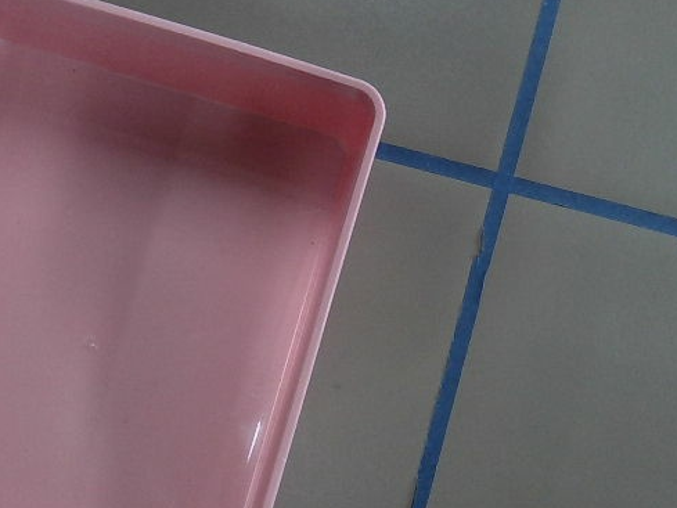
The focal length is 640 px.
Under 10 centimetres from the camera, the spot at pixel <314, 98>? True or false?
False
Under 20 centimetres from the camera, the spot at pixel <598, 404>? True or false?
False
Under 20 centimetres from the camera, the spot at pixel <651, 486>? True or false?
False
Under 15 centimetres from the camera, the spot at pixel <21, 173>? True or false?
False
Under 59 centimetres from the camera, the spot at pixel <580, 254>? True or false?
True
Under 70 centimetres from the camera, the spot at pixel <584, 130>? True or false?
True
